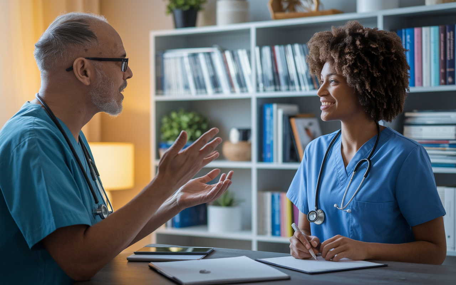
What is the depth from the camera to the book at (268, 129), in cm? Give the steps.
Opposite edges: (268, 103), (268, 162)
True span across the line of sight ≈ 38.0 cm
Span in pixels = 162 − 103 = 59 px
Focal length ≈ 410 px
Depth = focal length × true span / span in pixels = 410 × 38.0 / 59 = 264.1 cm
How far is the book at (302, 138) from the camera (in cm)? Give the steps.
Opposite edges: (290, 117), (301, 160)
True span across the line of sight ≈ 28.0 cm
Span in pixels = √((301 − 290)² + (160 − 117)²) = 44 px
Depth = focal length × true span / span in pixels = 410 × 28.0 / 44 = 260.9 cm
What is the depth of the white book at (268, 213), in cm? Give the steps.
Opposite edges: (267, 191), (268, 235)
True span across the line of sight ≈ 28.9 cm
Span in pixels = √((268 − 267)² + (235 − 191)²) = 44 px
Depth = focal length × true span / span in pixels = 410 × 28.9 / 44 = 269.3 cm
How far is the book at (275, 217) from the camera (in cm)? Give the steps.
Opposite edges: (276, 192), (275, 236)
True span across the line of sight ≈ 28.5 cm
Span in pixels = √((276 − 275)² + (236 − 192)²) = 44 px
Depth = focal length × true span / span in pixels = 410 × 28.5 / 44 = 265.6 cm
